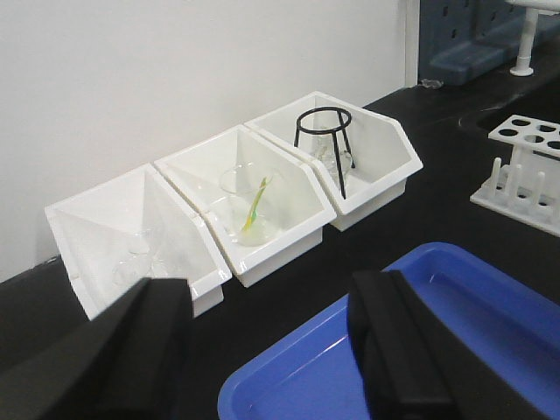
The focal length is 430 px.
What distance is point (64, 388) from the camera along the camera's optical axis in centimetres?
7.0

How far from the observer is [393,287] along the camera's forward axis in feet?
0.377

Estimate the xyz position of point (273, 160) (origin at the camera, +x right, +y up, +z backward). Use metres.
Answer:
(0.006, 0.048, -0.621)

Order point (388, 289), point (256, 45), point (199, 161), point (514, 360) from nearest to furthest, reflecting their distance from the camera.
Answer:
point (388, 289)
point (514, 360)
point (199, 161)
point (256, 45)

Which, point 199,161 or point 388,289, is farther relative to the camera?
point 199,161

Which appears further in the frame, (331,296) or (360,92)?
(360,92)

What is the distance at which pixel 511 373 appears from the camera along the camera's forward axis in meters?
0.419

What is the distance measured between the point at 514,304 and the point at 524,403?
0.453 meters

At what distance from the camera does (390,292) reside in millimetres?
112

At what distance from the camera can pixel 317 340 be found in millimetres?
465

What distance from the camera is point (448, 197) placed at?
645 millimetres

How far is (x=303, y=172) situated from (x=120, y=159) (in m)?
0.304

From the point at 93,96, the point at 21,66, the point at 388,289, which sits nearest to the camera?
the point at 388,289

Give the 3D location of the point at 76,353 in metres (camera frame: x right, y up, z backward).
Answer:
(-0.036, -0.030, -0.081)

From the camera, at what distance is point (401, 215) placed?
2.066ft

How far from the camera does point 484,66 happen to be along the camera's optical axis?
0.914m

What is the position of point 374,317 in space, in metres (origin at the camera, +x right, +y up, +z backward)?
(0.025, -0.029, -0.102)

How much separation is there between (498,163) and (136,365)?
599mm

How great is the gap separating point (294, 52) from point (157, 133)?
0.939 ft

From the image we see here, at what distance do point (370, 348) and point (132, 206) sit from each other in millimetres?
600

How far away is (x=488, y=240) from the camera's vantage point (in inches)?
22.28

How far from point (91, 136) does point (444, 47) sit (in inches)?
29.71

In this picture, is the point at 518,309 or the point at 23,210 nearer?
the point at 518,309
